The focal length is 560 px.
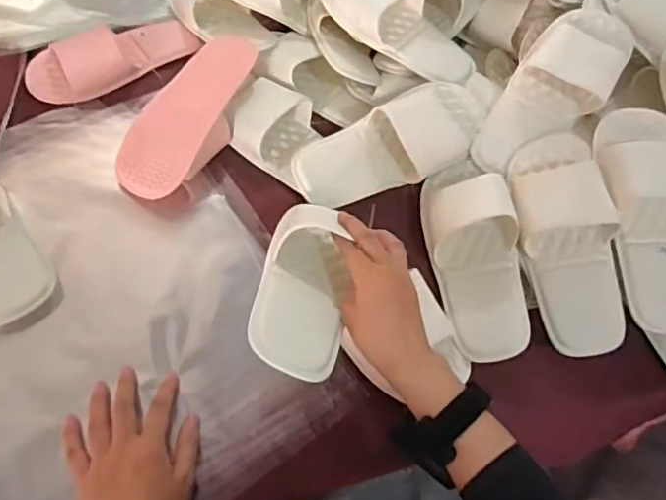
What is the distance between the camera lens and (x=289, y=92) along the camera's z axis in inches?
27.22

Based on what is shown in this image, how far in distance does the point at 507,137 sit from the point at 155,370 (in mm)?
448

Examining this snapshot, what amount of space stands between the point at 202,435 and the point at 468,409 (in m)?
0.24

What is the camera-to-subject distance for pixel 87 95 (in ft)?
2.25

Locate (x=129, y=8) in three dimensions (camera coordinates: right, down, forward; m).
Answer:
(-0.288, -0.343, 0.784)

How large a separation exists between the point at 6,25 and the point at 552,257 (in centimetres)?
76.3

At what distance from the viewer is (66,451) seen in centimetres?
48.2

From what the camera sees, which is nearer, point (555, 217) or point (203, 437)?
point (203, 437)

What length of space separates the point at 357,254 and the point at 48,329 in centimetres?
31.2

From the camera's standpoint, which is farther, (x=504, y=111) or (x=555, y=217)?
(x=504, y=111)

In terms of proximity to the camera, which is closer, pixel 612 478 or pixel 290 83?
pixel 290 83

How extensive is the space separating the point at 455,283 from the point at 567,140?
201 millimetres

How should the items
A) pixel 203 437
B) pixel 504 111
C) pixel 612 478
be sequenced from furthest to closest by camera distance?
1. pixel 612 478
2. pixel 504 111
3. pixel 203 437

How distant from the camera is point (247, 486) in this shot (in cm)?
50.6

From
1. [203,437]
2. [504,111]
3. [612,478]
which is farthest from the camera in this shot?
[612,478]

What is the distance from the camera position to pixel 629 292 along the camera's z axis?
1.854 feet

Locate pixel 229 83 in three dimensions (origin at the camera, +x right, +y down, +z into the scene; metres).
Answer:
(-0.121, -0.195, 0.647)

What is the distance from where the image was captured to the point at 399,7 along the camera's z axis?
69.8 cm

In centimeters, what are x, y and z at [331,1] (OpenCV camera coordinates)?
(-0.2, -31.3, 68.7)

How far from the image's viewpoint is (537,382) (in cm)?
55.5

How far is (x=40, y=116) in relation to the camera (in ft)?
2.19

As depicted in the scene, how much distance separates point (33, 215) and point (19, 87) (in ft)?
0.64

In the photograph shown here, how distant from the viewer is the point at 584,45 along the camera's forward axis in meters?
0.62
